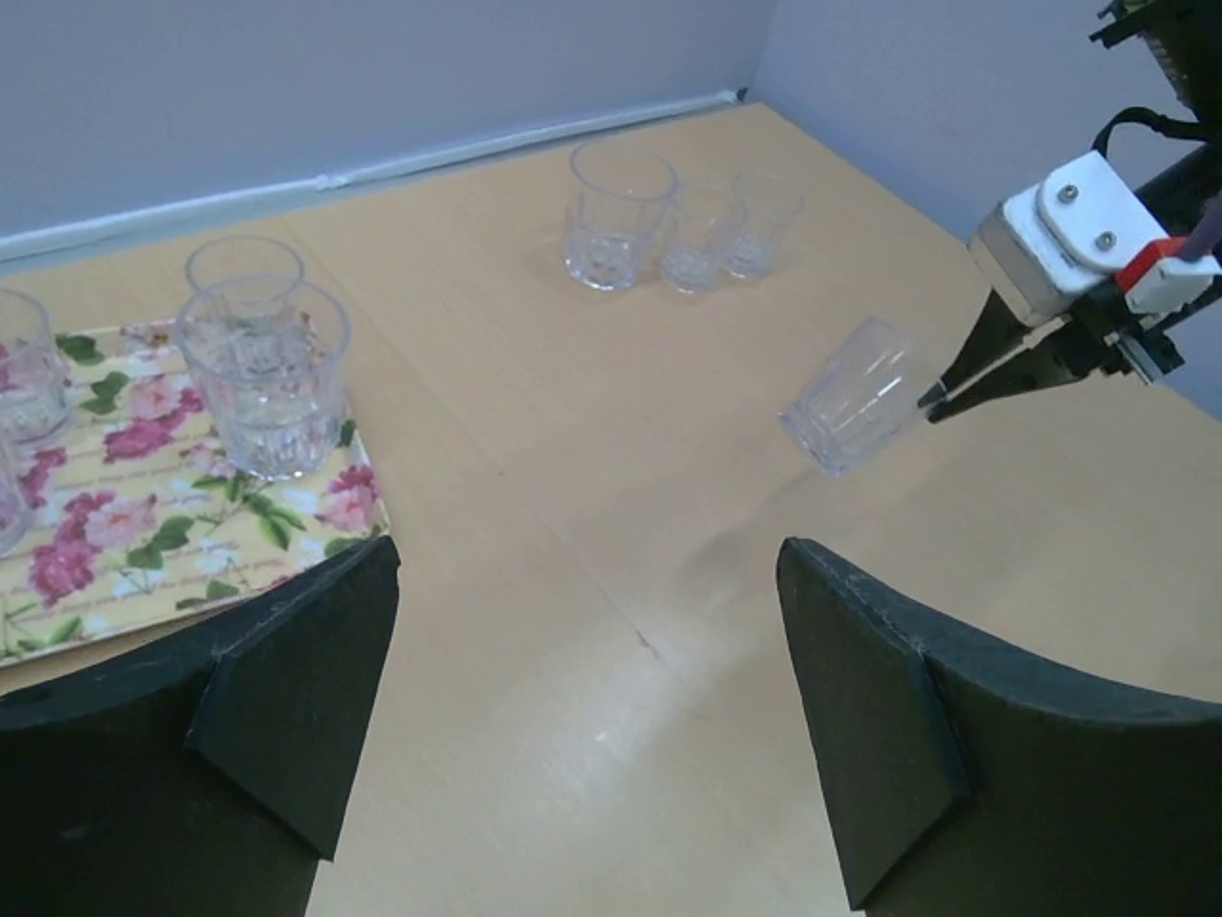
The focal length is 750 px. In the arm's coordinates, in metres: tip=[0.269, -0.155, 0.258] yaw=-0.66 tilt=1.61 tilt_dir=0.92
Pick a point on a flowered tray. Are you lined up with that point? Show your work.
Flowered tray: pixel (149, 533)
Spot straight below the gripper: (497, 864)
Offset right in the image ≈ -0.199 m
Offset up in the image ≈ 0.147 m
Image right, in the arm's axes = (cos(yaw), sin(yaw)) = (cos(-0.66), sin(-0.66)) = (0.790, -0.613)
Image up, in the arm's axes = (-sin(yaw), cos(yaw)) = (0.613, 0.790)
Move = offset right × image right + offset up × image up = -0.199 × (0.790, -0.613) + 0.147 × (0.613, 0.790) = (-0.067, 0.238) m
New position = tip + move = (0.269, -0.155) + (-0.067, 0.238) = (0.202, 0.083) m
Distance to move = √((-0.067)² + 0.238²) = 0.247 m
Lined up (within 0.02 m)? 0.247 ≥ 0.02, so no
